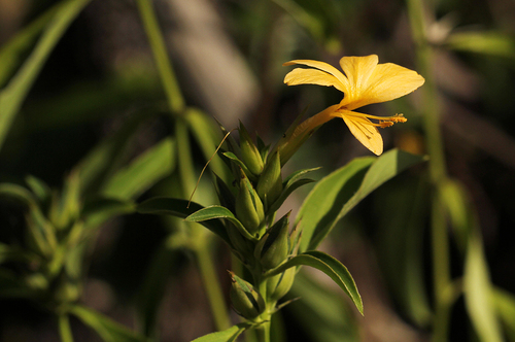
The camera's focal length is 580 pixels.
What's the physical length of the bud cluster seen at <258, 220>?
2 inches
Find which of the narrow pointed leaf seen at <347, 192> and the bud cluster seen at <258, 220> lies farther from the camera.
The narrow pointed leaf
